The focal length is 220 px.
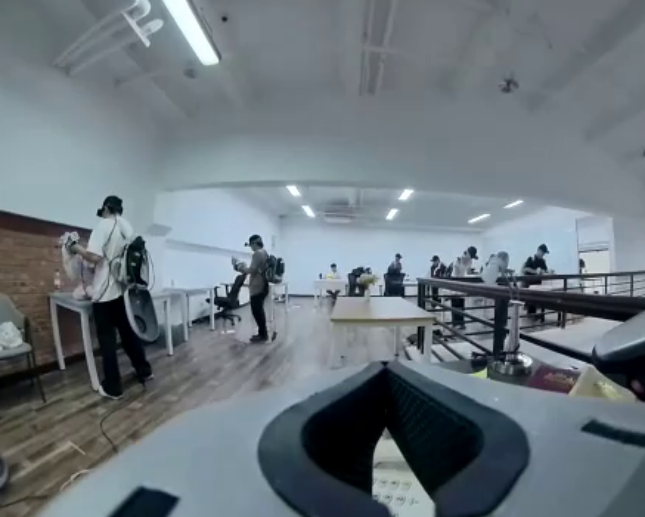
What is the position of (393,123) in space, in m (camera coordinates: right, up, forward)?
(0.858, 1.800, 2.545)

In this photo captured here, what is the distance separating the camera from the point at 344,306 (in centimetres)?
213.0

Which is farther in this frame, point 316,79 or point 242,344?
point 242,344

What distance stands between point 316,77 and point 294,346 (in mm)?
3688

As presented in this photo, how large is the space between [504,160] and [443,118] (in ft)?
3.551

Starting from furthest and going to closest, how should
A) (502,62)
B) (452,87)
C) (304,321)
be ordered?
(304,321) > (452,87) > (502,62)

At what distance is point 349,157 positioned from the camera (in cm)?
264.7

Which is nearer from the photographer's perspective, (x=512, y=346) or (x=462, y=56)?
(x=512, y=346)

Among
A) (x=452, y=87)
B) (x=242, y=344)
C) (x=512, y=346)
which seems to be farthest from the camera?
(x=242, y=344)

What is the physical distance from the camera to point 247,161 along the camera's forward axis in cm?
282.4

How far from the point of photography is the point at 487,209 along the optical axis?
420.9cm

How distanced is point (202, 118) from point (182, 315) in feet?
9.530

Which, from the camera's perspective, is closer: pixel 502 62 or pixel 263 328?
pixel 502 62

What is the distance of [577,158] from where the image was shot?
1.993 meters

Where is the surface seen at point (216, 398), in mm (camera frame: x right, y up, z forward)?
(-1005, -1230, 1823)

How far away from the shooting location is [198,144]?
9.568 ft

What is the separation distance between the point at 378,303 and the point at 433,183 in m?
1.697

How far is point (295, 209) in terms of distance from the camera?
5837 millimetres

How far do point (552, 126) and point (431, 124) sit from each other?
2.300 meters

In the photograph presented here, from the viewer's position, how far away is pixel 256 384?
6.913 ft

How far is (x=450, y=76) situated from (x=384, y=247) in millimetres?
4171

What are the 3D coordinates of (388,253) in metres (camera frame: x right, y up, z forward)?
(1.718, 0.134, 5.608)

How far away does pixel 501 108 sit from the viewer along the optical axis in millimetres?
2233
